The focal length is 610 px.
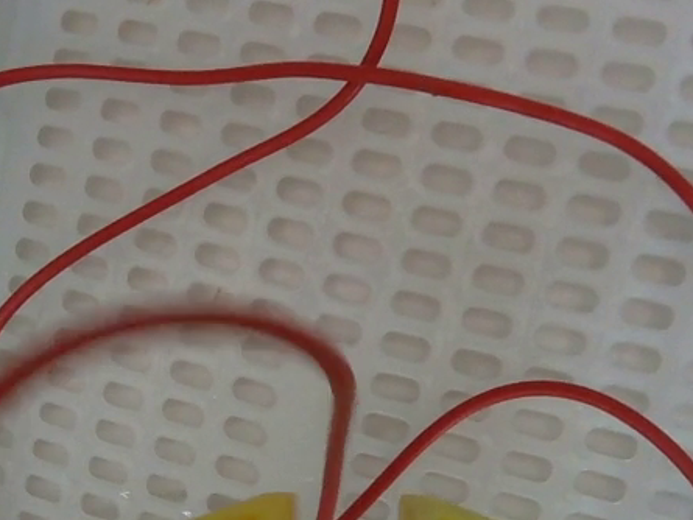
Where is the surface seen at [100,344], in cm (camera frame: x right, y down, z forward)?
(-5.9, 2.0, 14.4)

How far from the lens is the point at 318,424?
0.445ft

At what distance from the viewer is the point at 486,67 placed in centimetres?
13.4

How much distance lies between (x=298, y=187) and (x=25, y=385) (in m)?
0.082

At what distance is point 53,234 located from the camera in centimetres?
14.6

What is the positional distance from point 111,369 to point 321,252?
2.27 inches

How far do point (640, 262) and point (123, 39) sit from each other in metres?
0.126

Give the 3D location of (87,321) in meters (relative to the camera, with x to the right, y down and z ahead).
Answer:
(-0.062, 0.015, 0.145)

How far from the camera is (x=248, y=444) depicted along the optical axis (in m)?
0.138

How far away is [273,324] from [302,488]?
3.8cm

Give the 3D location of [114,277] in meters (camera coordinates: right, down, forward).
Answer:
(-0.055, 0.004, 0.144)

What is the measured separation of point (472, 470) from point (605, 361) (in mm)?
36

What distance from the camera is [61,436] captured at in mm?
144

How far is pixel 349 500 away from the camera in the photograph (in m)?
0.134

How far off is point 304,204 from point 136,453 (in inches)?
2.80

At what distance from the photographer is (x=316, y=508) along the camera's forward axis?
135mm

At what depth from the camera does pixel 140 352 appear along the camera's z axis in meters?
0.142

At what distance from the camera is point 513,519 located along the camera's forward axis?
128 millimetres
